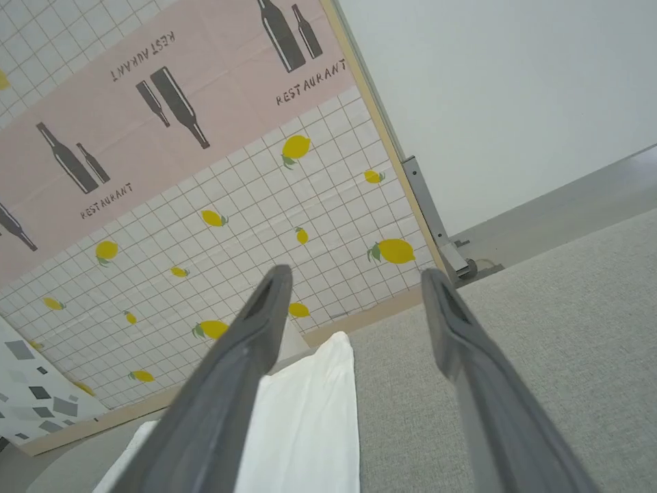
<question>Tell me the distance between the camera and the lemon-patterned grid panel at column 318, row 226. Answer in metres.</question>
<answer>approximately 0.877 meters</answer>
<question>Tell me how far into the scene the pink wall panel at column 112, row 124 sits, measured from the camera. Answer in metres.</question>
<answer>approximately 0.796 meters</answer>
<question>Tell me the distance from the viewpoint to the garment at column 304, row 411. Answer in metres.</question>
<answer>approximately 0.354 meters</answer>
